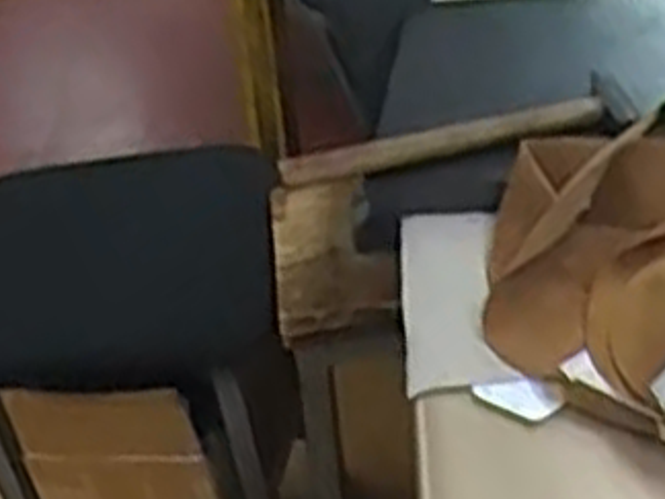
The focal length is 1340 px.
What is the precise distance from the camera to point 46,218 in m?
1.568

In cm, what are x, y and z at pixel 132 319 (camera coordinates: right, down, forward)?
(-25.4, 9.1, 175.6)

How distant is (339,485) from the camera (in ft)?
4.627

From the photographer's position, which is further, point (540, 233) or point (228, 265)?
point (228, 265)

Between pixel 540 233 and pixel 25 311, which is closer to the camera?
pixel 540 233

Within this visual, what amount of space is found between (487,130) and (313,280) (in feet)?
1.124

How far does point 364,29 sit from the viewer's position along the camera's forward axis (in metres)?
1.197

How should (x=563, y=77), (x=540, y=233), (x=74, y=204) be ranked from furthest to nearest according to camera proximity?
(x=74, y=204), (x=563, y=77), (x=540, y=233)

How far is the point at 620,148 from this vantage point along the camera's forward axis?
0.838 meters

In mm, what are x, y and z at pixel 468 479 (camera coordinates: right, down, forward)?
(72, 123, 709)

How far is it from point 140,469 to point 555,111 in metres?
0.660

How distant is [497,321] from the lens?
80.1 centimetres

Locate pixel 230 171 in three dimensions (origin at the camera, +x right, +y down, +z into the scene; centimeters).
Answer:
(-12.2, -9.3, 167.6)

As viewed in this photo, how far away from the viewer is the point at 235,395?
1370 millimetres

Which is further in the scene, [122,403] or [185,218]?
[185,218]

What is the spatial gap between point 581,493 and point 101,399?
0.731m

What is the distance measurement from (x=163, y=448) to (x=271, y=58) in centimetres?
74.5

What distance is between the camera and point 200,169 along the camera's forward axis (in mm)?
1647

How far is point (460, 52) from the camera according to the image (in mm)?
1095

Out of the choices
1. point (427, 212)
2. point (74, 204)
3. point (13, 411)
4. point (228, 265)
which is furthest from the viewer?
point (228, 265)

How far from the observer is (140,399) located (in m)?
1.341

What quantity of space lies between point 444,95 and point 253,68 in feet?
3.151

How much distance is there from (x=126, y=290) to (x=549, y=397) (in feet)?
3.475
